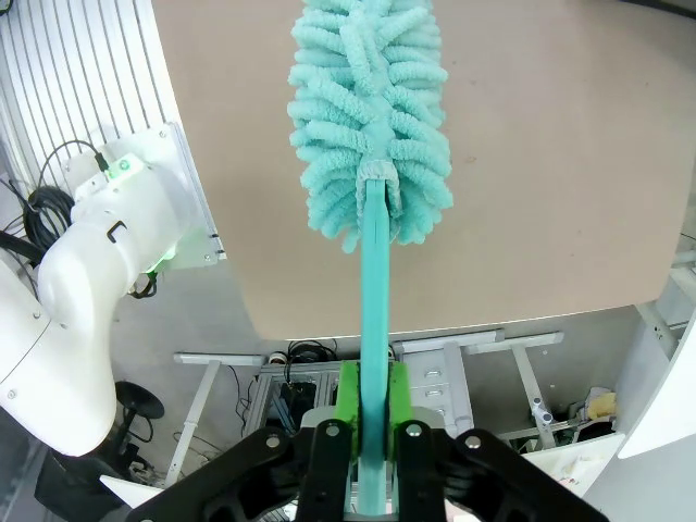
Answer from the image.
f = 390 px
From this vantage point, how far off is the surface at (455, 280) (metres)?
approx. 0.453 metres

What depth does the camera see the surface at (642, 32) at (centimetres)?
approx. 26.5 centimetres

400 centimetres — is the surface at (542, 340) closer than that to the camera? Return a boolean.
true

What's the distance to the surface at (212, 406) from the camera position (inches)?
approx. 83.0 inches

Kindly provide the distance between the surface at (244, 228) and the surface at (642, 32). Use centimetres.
approx. 49.6 centimetres

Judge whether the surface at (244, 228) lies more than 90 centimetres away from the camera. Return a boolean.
false

